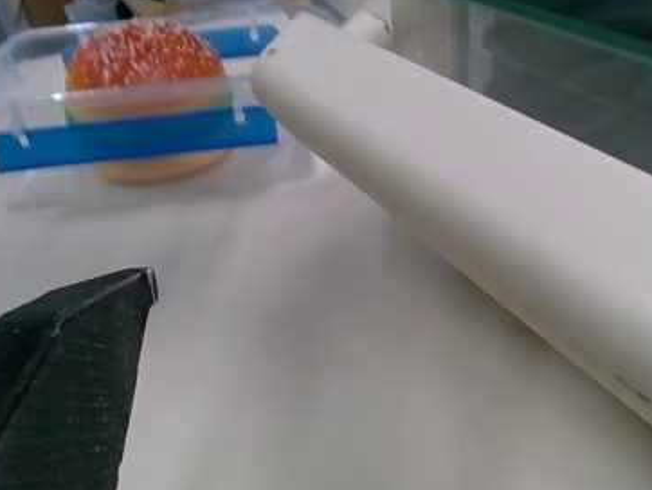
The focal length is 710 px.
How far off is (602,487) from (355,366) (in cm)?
9.9

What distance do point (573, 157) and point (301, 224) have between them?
26.4 centimetres

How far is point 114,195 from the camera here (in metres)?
0.421

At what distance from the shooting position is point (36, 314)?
0.078 m

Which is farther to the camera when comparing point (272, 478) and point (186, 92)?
point (186, 92)

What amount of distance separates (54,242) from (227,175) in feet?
0.332

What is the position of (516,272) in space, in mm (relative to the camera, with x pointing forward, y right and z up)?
(112, 30, -4)

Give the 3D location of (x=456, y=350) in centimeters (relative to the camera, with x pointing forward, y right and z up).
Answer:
(27.5, 5.1, -4.1)

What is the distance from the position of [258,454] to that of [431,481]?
6.0 cm

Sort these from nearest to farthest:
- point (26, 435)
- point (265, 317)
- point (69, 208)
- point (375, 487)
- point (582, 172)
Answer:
1. point (26, 435)
2. point (582, 172)
3. point (375, 487)
4. point (265, 317)
5. point (69, 208)

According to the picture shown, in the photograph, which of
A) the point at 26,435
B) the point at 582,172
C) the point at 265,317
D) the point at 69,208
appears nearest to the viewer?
the point at 26,435

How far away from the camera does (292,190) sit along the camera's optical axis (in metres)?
0.400

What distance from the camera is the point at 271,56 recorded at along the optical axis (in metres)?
0.173

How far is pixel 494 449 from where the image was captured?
233 millimetres

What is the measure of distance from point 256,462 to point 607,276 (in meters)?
0.176

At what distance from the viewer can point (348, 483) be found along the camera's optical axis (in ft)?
0.752

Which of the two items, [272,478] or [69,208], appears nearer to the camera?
[272,478]

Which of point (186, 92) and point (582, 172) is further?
point (186, 92)

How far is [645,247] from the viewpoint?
0.089m

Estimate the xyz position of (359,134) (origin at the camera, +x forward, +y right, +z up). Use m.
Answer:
(0.154, 0.007, 0.024)

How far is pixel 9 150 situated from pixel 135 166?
0.062 meters

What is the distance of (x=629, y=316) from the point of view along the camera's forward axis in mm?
85

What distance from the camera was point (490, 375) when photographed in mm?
261
